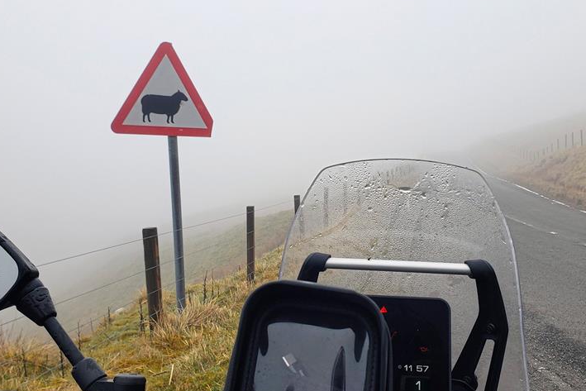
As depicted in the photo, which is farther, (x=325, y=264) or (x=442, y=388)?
(x=325, y=264)

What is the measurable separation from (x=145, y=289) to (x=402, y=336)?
5.54 m

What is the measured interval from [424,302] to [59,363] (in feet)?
12.2

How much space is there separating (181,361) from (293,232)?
8.10 ft

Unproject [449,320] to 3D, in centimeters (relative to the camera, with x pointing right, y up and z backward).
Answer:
(46, -37, -138)

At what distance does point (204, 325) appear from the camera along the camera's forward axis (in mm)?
4588

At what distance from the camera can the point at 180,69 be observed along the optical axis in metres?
4.42

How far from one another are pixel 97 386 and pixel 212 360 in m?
3.05

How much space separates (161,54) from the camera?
4.32 metres

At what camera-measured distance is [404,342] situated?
1.35 meters

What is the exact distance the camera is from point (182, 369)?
3.60 meters

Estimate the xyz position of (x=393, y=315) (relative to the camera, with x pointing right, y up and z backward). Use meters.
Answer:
(0.30, -0.36, -1.40)

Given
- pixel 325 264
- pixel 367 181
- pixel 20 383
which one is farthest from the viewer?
pixel 20 383

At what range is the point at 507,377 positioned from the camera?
1.54 m

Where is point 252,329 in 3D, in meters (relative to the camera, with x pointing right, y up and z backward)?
(-0.08, -0.25, -0.85)

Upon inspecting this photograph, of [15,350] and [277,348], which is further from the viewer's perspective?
[15,350]

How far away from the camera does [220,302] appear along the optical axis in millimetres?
5604

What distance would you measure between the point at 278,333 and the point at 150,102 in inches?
150

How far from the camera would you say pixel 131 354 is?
4047 mm

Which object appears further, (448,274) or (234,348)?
(448,274)

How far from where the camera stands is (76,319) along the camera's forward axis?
16.4 ft

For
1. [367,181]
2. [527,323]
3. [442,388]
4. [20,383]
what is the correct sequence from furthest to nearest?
1. [527,323]
2. [20,383]
3. [367,181]
4. [442,388]

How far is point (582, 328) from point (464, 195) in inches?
164
